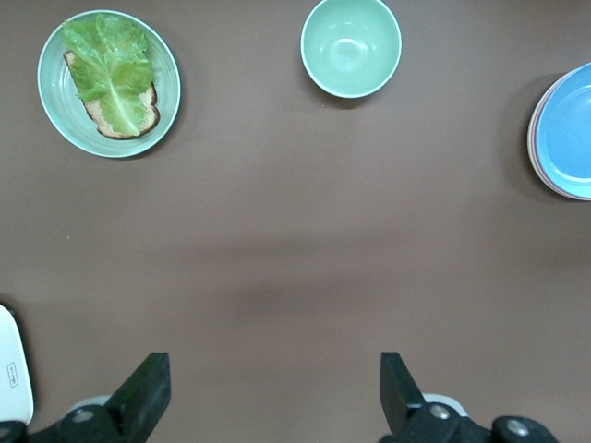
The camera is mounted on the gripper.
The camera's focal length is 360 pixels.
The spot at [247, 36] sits 0.519 m from the camera.
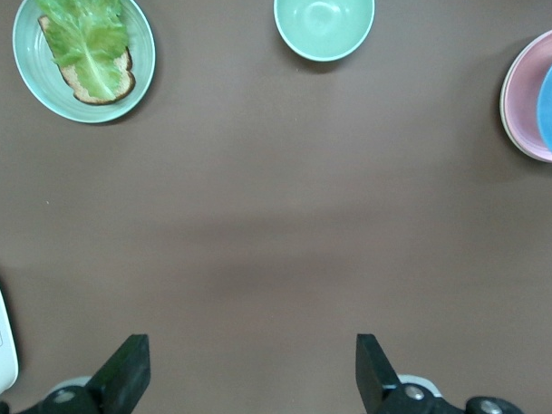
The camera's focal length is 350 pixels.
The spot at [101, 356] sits 0.614 m from the camera.
